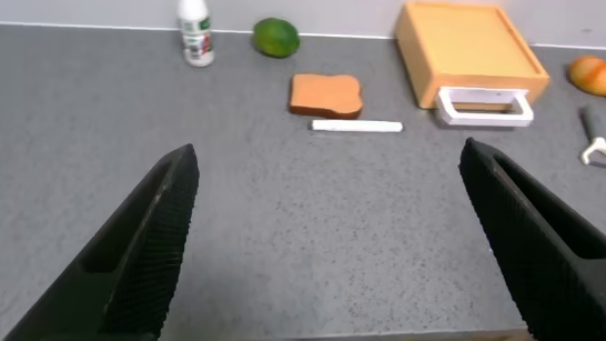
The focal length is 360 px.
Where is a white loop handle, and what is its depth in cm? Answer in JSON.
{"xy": [476, 96], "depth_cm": 58.3}
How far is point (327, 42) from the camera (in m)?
0.706
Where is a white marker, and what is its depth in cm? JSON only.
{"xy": [360, 126], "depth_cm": 56.1}
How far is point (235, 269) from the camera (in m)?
0.424
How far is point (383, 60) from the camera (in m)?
0.685
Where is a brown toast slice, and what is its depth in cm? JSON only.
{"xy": [325, 93], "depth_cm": 58.5}
